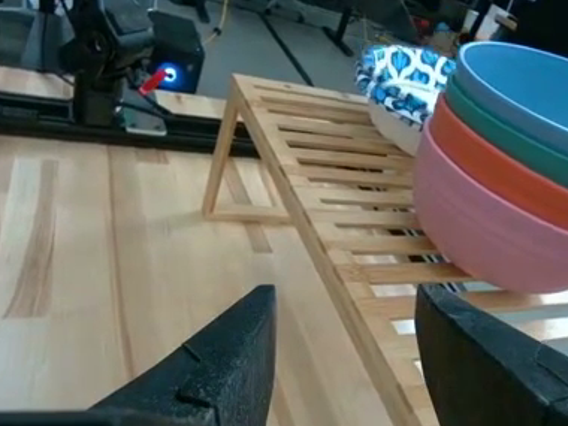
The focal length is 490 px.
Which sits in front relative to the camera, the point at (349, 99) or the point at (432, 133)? The point at (432, 133) is the nearer one.
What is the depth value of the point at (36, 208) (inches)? 20.0 inches from the camera.
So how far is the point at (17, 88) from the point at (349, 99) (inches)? It comes to 18.4 inches.
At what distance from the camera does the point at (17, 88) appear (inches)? 27.2 inches or so.
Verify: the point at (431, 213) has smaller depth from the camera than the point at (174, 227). yes
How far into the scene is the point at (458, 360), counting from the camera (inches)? About 3.3 inches from the camera.
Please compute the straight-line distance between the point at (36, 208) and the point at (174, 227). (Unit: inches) The distance is about 5.4 inches.
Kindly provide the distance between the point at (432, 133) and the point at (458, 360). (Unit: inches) I get 8.9 inches.
